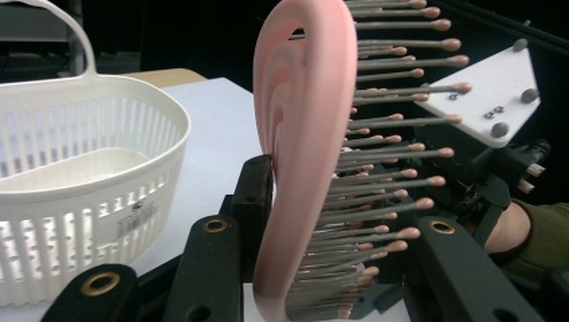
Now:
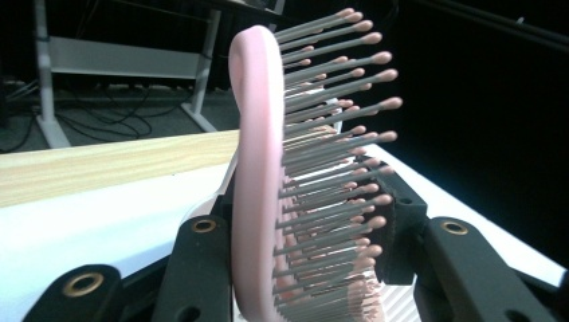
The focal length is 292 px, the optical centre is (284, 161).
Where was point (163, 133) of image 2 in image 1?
hidden
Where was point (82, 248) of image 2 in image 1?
out of view
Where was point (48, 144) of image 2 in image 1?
out of view
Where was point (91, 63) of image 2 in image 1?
out of view
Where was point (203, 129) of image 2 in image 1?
hidden
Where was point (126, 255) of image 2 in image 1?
out of view
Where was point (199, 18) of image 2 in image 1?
out of view
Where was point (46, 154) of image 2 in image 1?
out of view
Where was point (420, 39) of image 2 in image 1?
out of view
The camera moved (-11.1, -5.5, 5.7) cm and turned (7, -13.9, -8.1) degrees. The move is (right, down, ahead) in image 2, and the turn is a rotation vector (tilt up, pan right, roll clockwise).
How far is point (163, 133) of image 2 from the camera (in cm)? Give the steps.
Same point in image 1: hidden, so can't triangulate
Depth ≈ 155.1 cm
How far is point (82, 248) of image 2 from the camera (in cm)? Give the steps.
Same point in image 1: out of view, so can't triangulate
Depth ≈ 20.2 cm
